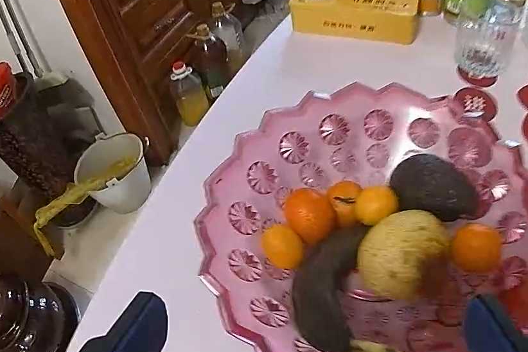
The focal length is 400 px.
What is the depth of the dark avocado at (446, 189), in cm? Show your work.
Physical span ~ 7.3 cm
Edge pixels: (391, 175), (478, 198)
Span in pixels = sqrt((478 - 391)**2 + (198 - 175)**2) = 90 px
Distance from the camera = focal length * physical span / span in pixels = 400 * 7.3 / 90 = 32.4 cm
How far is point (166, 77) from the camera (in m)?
1.360
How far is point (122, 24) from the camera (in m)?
1.014
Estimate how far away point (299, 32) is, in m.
0.555
